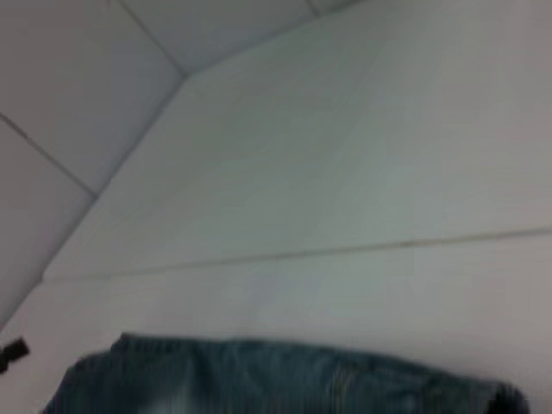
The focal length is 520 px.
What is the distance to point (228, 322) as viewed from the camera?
51.4cm

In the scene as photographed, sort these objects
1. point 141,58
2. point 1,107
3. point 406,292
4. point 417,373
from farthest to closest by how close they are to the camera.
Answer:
point 141,58 > point 1,107 > point 406,292 > point 417,373

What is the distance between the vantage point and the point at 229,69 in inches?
41.99

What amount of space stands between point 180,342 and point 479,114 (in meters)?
0.370

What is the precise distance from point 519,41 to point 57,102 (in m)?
0.757

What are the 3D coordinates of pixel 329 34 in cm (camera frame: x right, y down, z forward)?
(8.0, -28.7, 87.0)

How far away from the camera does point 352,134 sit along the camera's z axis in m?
0.615

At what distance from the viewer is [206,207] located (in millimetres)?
712

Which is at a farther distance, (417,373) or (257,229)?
(257,229)

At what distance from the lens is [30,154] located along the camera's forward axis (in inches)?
35.43

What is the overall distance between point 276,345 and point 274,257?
118mm

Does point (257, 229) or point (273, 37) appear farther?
point (273, 37)

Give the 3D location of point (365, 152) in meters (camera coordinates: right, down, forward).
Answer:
(0.092, -0.062, 0.574)

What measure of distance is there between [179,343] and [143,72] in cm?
72.7

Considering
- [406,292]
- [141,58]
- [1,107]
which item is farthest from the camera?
[141,58]

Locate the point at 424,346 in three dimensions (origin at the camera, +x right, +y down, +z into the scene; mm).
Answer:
(100, 96, 367)

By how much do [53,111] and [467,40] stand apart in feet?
2.298

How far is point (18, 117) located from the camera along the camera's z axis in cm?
88.5

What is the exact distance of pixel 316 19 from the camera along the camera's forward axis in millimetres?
960

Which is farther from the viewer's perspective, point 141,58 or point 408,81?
point 141,58

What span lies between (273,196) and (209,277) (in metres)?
0.123

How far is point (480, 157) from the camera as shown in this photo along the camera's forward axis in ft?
1.513

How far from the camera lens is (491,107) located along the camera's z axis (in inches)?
19.67
